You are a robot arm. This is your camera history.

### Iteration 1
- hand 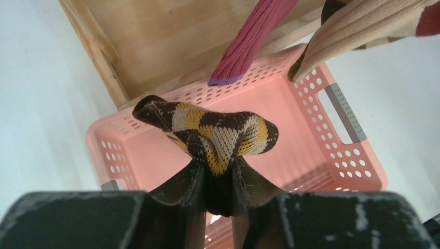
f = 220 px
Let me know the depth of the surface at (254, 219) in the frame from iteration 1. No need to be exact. about 5 centimeters

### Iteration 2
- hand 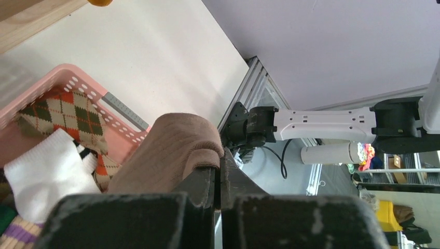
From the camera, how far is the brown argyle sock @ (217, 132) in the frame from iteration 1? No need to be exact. about 12 centimeters
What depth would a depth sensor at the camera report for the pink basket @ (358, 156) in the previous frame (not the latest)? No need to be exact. about 28 centimeters
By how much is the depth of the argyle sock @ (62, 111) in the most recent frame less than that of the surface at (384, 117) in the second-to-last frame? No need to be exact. 7 centimeters
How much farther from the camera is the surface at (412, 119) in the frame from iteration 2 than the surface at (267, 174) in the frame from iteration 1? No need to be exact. 6 centimeters
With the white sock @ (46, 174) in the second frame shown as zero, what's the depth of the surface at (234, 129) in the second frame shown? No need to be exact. about 29 centimeters
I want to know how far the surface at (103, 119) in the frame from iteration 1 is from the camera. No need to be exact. about 24 centimeters
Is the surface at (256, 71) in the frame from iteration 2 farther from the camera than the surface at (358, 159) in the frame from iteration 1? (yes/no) yes
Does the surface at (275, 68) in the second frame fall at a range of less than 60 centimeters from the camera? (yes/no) no
